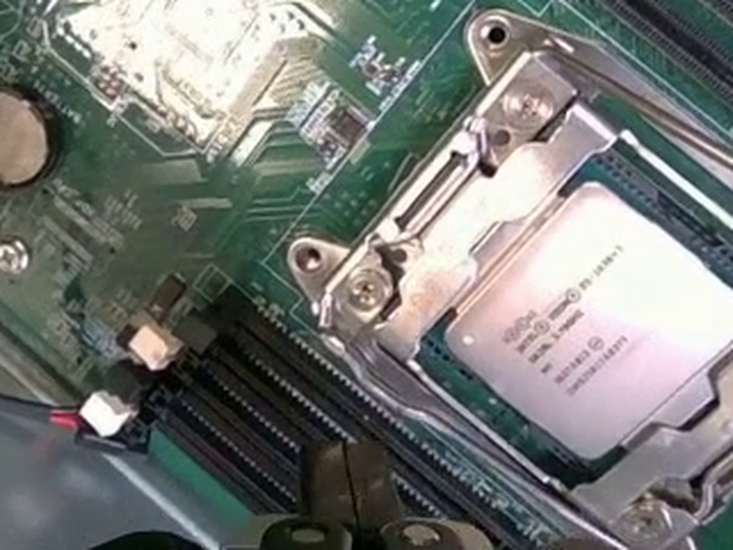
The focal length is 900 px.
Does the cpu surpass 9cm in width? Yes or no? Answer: No.
